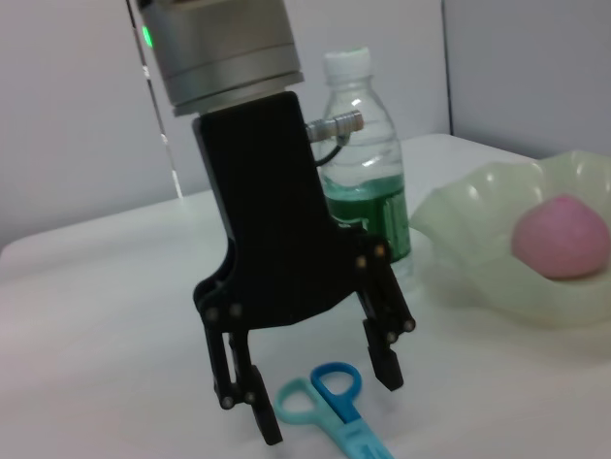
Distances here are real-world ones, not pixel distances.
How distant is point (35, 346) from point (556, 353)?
0.371m

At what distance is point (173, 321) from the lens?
457 mm

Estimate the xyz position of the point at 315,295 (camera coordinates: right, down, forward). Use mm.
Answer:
(4, 29, 256)

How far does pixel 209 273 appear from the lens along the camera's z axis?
1.742 ft

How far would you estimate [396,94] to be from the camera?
2.714 feet

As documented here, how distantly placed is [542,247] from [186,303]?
276 millimetres

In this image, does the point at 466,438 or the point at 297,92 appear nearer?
the point at 466,438

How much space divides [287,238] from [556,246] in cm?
23.4

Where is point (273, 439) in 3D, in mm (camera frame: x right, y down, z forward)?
(-15, 100, 283)

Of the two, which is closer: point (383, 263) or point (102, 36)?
point (383, 263)

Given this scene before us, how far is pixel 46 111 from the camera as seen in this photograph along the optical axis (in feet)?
2.311

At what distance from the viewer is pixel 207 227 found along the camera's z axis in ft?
2.124

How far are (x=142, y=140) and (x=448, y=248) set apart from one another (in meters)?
0.479

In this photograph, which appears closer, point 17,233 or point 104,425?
point 104,425

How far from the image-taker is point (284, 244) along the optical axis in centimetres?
24.6

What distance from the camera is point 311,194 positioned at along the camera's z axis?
0.244 m

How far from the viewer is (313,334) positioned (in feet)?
1.333

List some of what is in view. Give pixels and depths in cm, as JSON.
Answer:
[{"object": "pink peach", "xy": [562, 235], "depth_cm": 39.8}]
